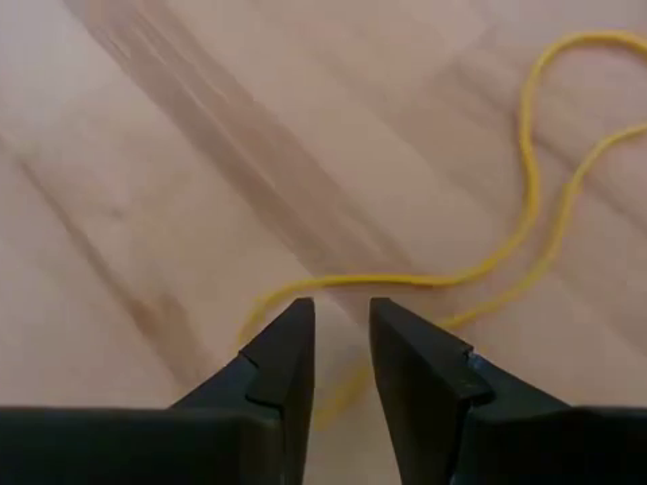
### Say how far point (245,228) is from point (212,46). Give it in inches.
2.5

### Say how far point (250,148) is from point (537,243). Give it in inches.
3.3

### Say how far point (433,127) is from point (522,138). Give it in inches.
1.0

